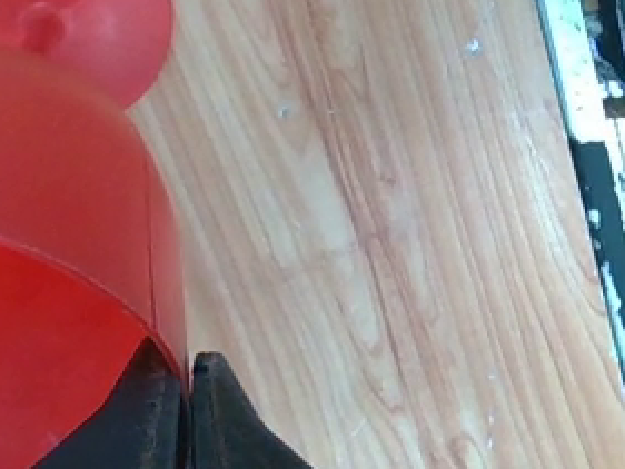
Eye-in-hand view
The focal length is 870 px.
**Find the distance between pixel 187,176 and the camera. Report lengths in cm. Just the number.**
28.2

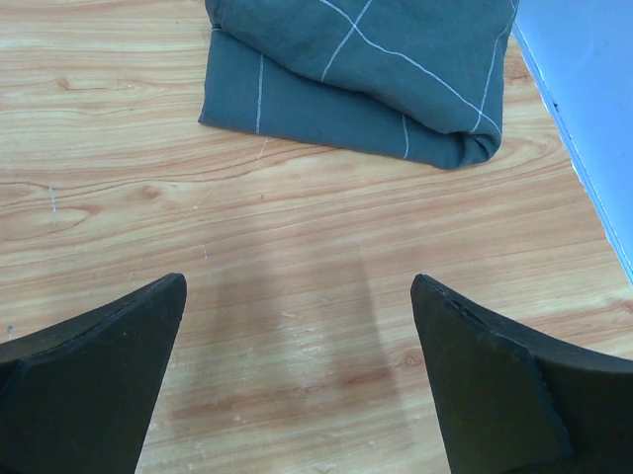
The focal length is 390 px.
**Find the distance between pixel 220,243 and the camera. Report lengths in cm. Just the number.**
19.8

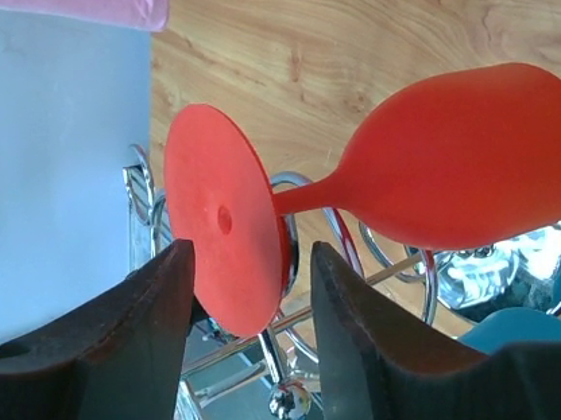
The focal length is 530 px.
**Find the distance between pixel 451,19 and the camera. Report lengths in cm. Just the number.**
37.2

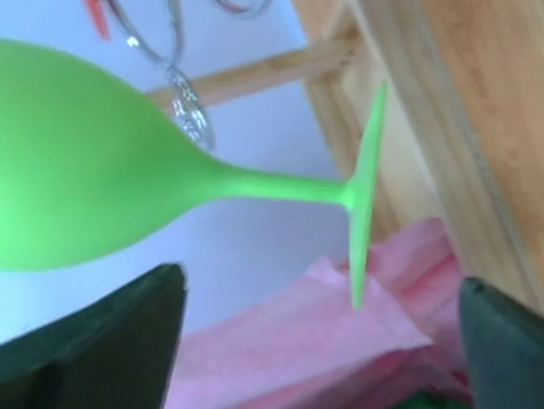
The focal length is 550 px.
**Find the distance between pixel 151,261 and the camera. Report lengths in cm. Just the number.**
73.3

